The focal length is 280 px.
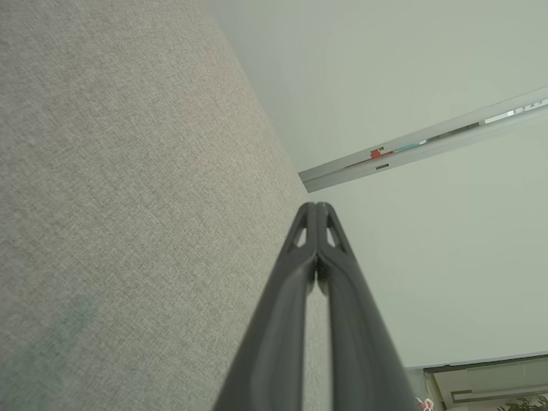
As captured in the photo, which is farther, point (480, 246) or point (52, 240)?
point (480, 246)

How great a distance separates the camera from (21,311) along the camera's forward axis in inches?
5.02

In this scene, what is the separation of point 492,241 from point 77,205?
0.976 metres

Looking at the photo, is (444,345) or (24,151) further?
(444,345)

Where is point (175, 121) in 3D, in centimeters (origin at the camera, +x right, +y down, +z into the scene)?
(-8.0, -6.9, 23.4)

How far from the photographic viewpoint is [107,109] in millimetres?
185

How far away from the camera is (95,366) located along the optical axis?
0.146 meters

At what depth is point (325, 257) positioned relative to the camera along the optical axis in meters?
0.073

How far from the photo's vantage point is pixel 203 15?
1.100 ft

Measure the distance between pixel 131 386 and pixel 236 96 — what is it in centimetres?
29.5

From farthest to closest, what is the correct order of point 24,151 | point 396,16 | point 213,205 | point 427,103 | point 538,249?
point 538,249, point 427,103, point 396,16, point 213,205, point 24,151

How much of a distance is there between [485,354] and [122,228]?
1359mm

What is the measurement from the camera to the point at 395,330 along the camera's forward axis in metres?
1.065

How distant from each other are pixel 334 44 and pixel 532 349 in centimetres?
129.6

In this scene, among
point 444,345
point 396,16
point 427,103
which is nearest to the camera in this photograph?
point 396,16

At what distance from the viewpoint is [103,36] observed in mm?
197

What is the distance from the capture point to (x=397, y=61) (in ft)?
1.942

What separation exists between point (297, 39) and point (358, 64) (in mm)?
153

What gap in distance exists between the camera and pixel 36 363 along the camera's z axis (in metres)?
0.128

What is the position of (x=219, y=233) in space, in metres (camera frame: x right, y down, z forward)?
(-0.045, 0.023, 0.240)

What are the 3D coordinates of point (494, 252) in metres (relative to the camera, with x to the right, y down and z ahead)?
(0.671, 0.144, 0.782)

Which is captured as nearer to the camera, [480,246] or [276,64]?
[276,64]

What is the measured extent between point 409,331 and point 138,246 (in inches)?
45.89
